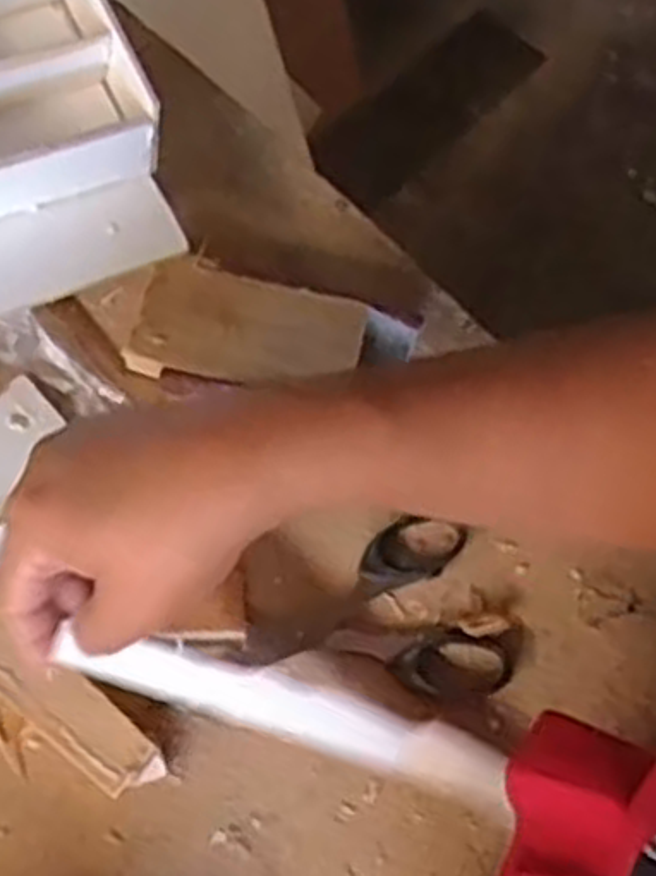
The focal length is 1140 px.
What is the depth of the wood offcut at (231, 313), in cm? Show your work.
Endpoints: (140, 306), (358, 364)
Physical size ≈ 10.6 cm
Size in pixels = √((358 - 140)² + (364 - 306)²) = 226 px
Distance from the camera = focal length · physical size / size in pixels = 1140 · 10.6 / 226 = 53.5 cm
